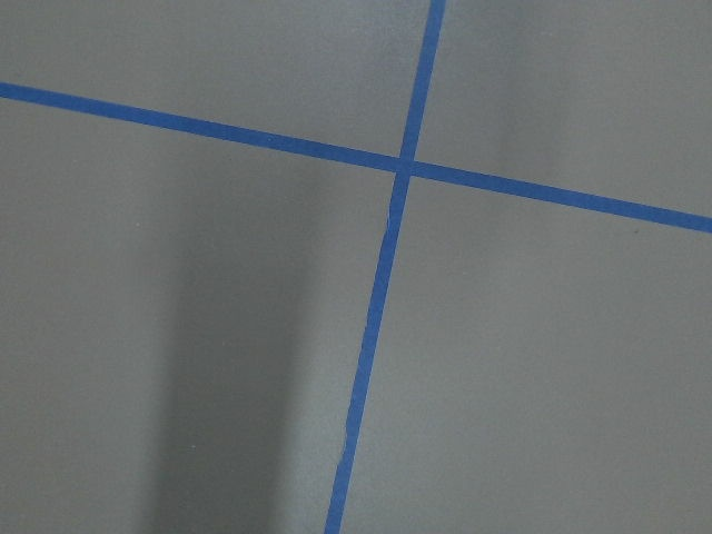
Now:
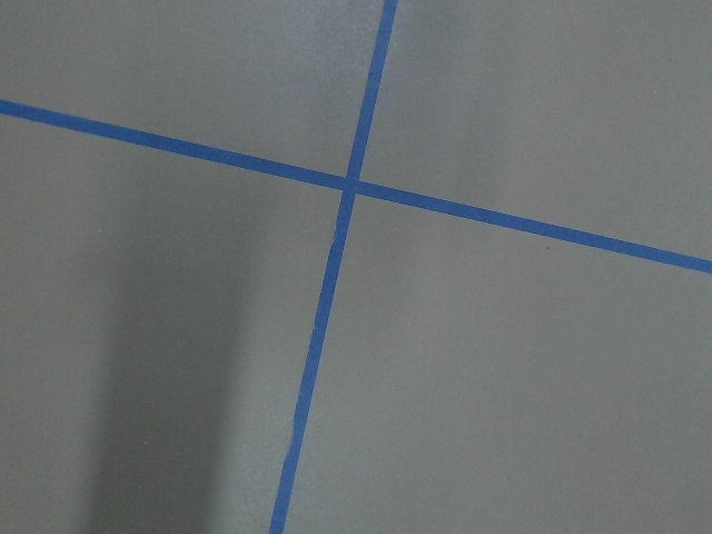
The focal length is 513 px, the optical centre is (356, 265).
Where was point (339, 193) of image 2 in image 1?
[392, 175]
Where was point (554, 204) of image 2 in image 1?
[642, 180]
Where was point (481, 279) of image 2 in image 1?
[555, 269]
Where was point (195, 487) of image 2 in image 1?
[244, 493]
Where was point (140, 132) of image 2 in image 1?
[176, 117]
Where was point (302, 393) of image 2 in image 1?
[354, 395]
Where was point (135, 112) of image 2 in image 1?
[169, 95]
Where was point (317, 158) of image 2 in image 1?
[367, 137]
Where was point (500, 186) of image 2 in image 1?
[577, 161]
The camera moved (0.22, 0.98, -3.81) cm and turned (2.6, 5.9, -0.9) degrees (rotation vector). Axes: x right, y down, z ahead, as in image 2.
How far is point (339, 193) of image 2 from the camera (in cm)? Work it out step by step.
Same point in image 1: (392, 175)
Lens distortion: small
Corrected for the turn = (392, 175) rotated by (-2.6, -5.9, 0.9) degrees = (340, 199)
Parallax in y = 199 - 193 = 6 px, too small to triangulate
Estimated depth ~ 39.8 cm
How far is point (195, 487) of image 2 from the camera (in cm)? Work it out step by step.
Same point in image 1: (244, 493)
Lens distortion: small
Corrected for the turn = (244, 493) rotated by (-2.6, -5.9, 0.9) degrees = (180, 526)
Parallax in y = 526 - 487 = 39 px
Pixels from centre = 526 - 265 = 261 px
Depth = (focal length * move down - pixels from centre * move ahead) / parallax = (513 * 0.98 - 261 * (-3.81)) / 39 = (502.74 - (-994.41)) / 39 = 1497.15 / 39 = 38.4 cm
